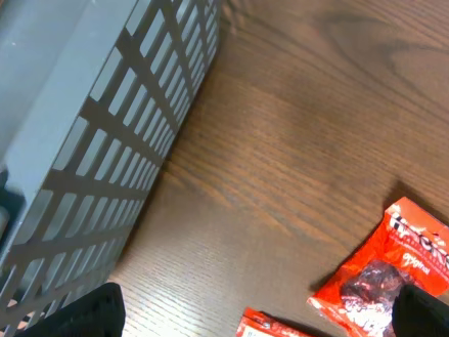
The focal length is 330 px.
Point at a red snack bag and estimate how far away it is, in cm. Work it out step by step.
Pixel: (413, 252)
Edges: (348, 334), (443, 225)
Span in pixels = √((443 − 348)² + (334 − 225)²) = 145 px
Actual span ≈ 15.5 cm
Depth = focal length × actual span ÷ span in pixels = 330 × 15.5 ÷ 145 = 35.3 cm
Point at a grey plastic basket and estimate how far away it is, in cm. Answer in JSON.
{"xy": [61, 116], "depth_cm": 11.9}
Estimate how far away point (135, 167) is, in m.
0.25
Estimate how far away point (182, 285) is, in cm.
37.0
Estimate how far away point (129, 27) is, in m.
0.15
